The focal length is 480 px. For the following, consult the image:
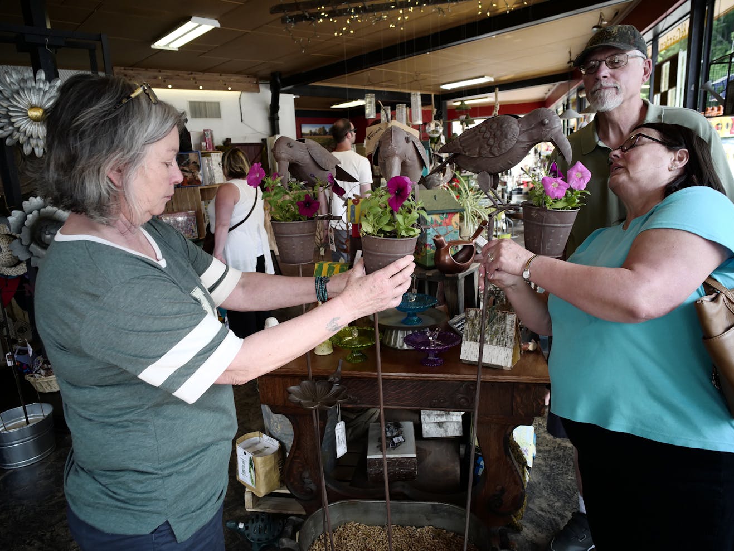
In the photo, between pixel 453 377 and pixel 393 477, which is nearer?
pixel 453 377

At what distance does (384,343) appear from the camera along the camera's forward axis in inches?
79.6

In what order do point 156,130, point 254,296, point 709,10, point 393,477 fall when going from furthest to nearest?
point 709,10, point 393,477, point 254,296, point 156,130

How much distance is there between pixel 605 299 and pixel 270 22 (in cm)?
519

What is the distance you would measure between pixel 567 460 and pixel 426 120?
13.9 m

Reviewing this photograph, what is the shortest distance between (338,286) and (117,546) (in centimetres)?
86

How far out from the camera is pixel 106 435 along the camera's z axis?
3.45 feet

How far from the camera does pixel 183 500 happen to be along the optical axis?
3.66ft

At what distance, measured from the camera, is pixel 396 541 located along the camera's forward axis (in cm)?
192

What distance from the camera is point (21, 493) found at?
265cm

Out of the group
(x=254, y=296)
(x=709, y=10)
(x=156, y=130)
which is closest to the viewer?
(x=156, y=130)

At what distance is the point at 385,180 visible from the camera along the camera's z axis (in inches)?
60.5

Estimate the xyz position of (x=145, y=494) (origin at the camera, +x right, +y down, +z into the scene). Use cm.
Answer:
(-50, 50, 107)

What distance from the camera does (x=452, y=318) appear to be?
217 cm

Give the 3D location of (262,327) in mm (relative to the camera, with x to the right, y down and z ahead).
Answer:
(-837, 416, 3808)

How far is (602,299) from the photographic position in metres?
1.07

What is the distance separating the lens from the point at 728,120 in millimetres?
3466

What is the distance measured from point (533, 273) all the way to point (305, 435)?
1227 millimetres

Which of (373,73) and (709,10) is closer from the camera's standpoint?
(709,10)

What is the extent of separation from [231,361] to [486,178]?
88cm

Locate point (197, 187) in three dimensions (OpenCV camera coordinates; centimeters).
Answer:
(-244, -126, 685)

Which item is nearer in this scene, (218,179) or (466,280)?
(466,280)

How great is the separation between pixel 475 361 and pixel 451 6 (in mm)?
4676
